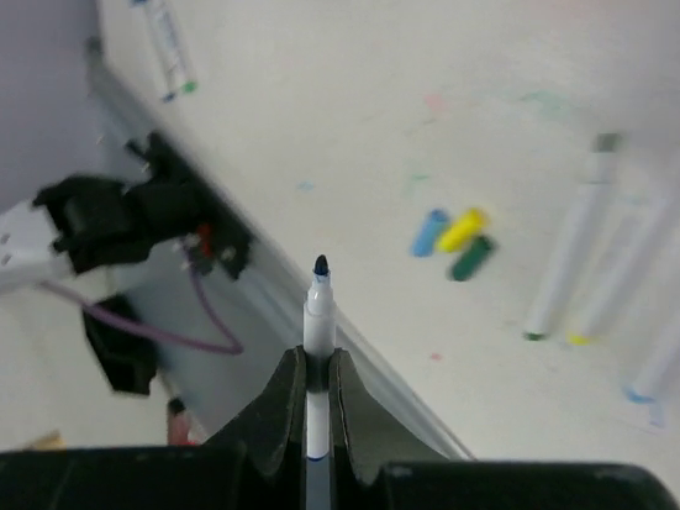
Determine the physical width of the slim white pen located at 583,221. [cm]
1.6 centimetres
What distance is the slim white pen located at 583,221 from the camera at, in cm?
21.6 centimetres
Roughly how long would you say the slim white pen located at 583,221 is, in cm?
10.9 centimetres
